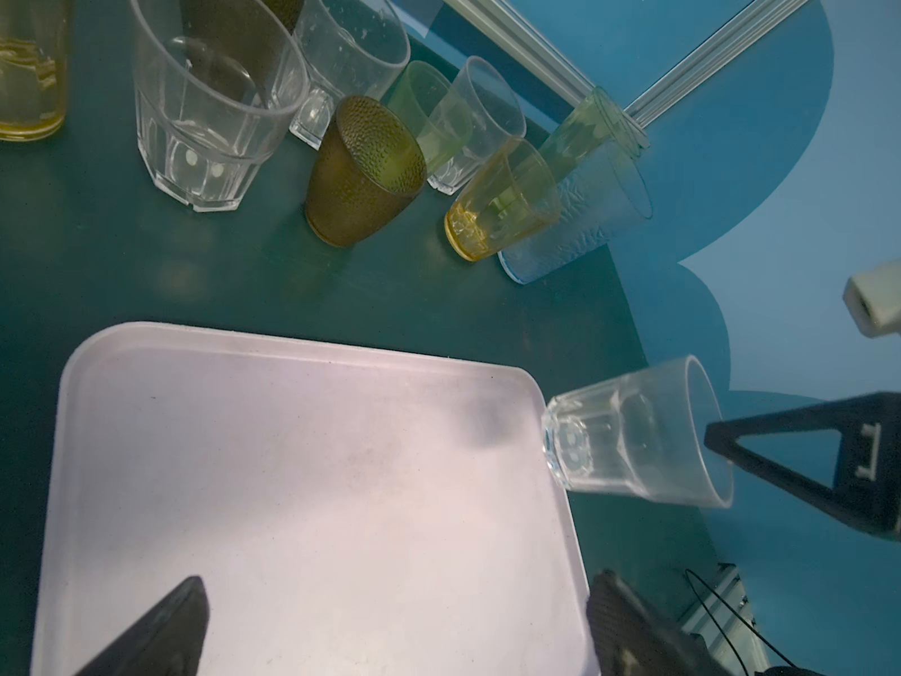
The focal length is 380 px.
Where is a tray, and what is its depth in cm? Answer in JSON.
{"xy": [332, 477], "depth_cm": 24.4}
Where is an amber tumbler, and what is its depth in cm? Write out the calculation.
Position in the image: (369, 174)
Edges: (318, 154), (410, 202)
Size in the image = sqrt((410 - 318)^2 + (202 - 154)^2) = 104 px
Real size: about 6.5 cm
Depth = focal length * real size / size in the image = 380 * 6.5 / 104 = 23.8 cm
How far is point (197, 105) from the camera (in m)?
0.184
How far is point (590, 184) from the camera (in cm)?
36.3
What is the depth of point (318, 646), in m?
0.211
